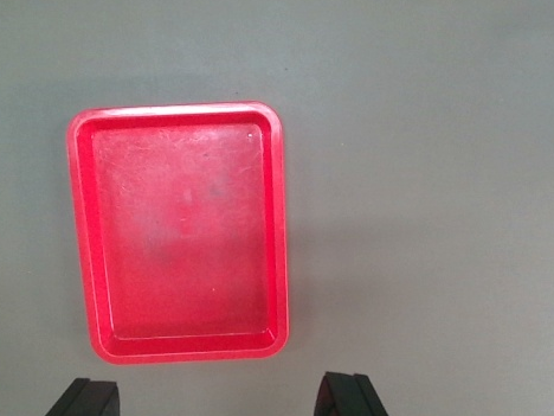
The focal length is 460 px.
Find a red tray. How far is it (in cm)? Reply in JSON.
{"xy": [178, 185], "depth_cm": 60.0}
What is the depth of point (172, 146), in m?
0.589
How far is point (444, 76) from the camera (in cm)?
57.8
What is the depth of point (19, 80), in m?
0.571
